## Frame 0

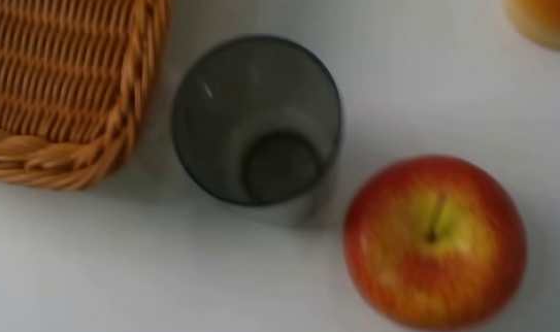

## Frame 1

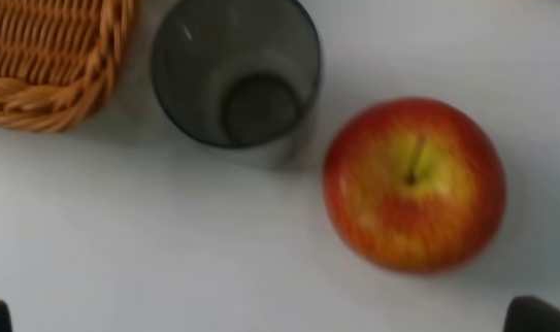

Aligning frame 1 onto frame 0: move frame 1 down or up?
Down.
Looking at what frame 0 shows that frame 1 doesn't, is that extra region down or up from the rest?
Up.
